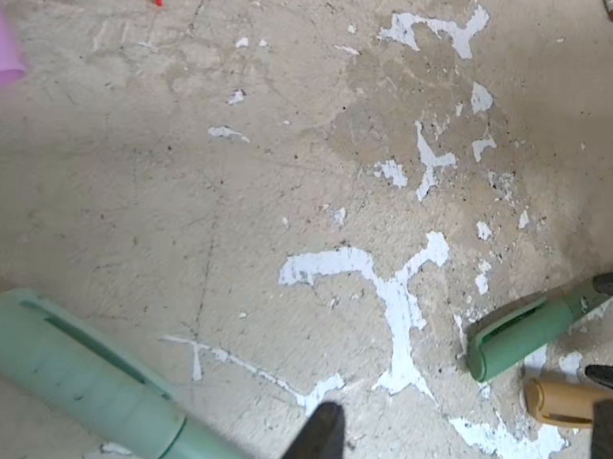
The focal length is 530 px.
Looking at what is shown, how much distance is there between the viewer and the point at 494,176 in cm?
23.7

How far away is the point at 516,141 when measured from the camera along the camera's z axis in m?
0.245

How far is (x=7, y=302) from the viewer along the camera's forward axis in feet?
0.535

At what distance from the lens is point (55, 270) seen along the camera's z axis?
174mm

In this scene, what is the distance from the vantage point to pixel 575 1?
0.278 m

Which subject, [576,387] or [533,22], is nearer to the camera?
[576,387]

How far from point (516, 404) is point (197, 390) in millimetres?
130

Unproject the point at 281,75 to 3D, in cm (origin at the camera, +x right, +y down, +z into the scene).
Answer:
(-0.8, -5.4, 20.3)

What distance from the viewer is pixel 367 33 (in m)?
0.219

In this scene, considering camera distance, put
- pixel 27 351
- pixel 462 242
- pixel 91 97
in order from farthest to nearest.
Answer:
pixel 462 242
pixel 91 97
pixel 27 351

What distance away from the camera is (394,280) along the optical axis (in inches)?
8.33

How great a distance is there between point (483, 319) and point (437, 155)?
69mm

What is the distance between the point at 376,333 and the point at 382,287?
15mm

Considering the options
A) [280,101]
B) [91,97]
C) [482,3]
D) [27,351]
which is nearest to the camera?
[27,351]

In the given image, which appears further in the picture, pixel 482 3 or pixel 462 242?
pixel 482 3

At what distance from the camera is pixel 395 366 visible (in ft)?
0.681

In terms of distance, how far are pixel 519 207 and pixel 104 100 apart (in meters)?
0.171

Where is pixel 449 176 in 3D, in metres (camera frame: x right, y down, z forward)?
(0.062, -0.021, 0.227)

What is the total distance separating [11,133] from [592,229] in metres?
0.245

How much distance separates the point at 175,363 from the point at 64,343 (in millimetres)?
30

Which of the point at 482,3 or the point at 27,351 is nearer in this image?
the point at 27,351

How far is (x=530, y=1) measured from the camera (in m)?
0.262

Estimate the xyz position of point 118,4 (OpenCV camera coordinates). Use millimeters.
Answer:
(-57, -68, 186)
